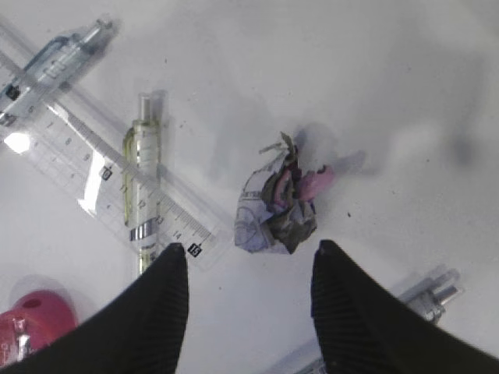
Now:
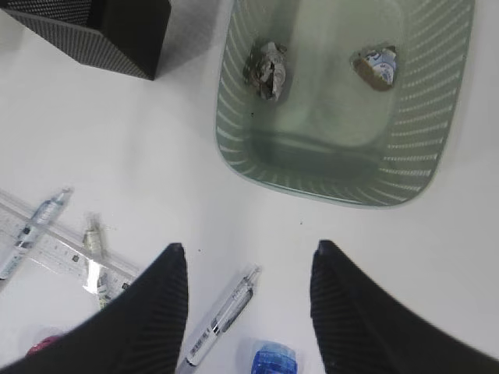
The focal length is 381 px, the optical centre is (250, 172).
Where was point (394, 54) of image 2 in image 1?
out of view
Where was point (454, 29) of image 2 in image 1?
out of view
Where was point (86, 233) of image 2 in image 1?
[135, 127]
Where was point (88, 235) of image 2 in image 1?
[137, 133]
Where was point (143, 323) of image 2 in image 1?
on the gripper
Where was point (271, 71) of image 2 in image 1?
out of view
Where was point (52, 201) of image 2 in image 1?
[73, 41]
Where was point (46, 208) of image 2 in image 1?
[58, 53]
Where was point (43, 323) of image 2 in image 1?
[32, 267]
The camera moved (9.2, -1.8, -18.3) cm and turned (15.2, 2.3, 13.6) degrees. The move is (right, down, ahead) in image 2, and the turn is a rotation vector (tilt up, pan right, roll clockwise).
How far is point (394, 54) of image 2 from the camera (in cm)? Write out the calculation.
In image 1: out of view, so can't triangulate
Depth ~ 31.8 cm
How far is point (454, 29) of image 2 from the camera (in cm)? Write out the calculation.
In image 1: out of view, so can't triangulate
Depth ~ 26.4 cm
